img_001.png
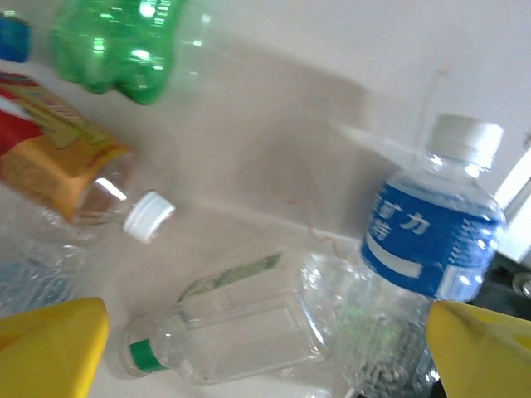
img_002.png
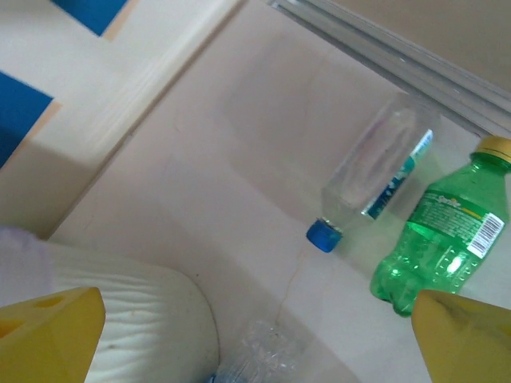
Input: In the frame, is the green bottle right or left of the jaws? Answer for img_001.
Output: left
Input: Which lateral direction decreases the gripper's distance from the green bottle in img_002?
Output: right
